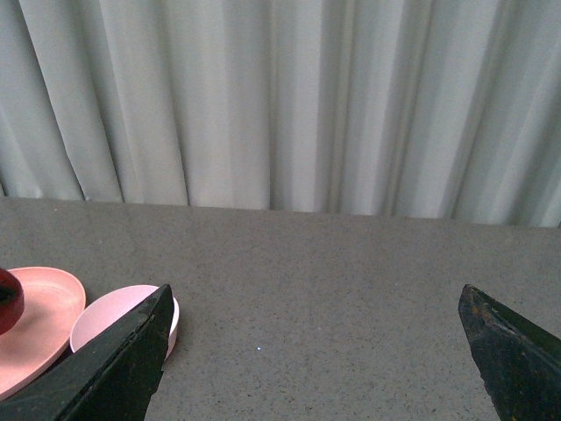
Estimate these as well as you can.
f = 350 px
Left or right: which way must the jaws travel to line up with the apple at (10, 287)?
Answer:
left
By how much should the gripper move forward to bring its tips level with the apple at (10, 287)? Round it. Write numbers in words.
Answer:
twenty-three centimetres
